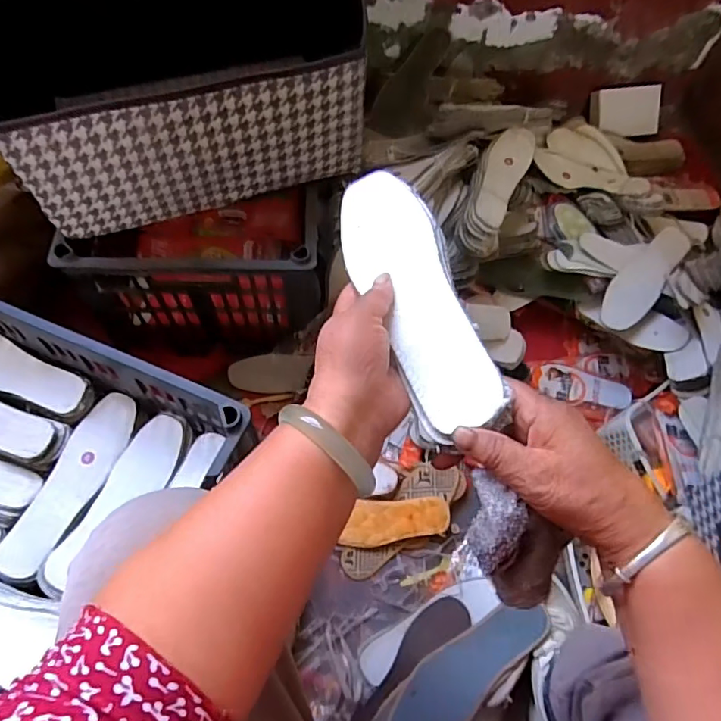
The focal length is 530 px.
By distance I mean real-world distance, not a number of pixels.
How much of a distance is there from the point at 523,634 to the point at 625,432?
0.32 meters

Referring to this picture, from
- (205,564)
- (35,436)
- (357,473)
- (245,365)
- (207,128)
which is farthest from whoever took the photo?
(245,365)

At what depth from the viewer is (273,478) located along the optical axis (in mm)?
295

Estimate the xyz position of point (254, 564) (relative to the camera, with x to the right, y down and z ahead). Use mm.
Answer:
(-56, 108, 279)

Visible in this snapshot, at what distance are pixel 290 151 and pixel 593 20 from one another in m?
0.81

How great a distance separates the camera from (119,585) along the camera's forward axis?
10.88 inches

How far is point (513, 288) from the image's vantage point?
0.95m

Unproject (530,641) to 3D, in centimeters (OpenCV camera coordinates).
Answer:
(22.1, 36.4, 68.6)

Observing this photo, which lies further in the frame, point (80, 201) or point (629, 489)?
point (80, 201)

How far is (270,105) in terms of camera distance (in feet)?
1.98

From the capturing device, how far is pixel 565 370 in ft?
3.10

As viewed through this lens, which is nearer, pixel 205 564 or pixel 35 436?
pixel 205 564

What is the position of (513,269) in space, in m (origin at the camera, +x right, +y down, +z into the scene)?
(0.276, -0.163, 0.952)

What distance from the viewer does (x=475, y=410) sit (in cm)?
33.1

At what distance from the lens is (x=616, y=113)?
122.1cm

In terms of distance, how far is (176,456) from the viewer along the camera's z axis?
66.5 cm

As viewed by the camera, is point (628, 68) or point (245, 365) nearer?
point (245, 365)

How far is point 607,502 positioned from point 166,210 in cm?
62.1

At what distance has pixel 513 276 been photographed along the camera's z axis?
95.4cm

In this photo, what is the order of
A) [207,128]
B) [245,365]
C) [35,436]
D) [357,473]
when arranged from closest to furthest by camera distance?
[357,473] < [207,128] < [35,436] < [245,365]

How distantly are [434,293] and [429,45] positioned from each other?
86.0cm

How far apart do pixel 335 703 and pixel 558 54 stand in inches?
50.20

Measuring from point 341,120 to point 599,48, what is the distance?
81.4cm
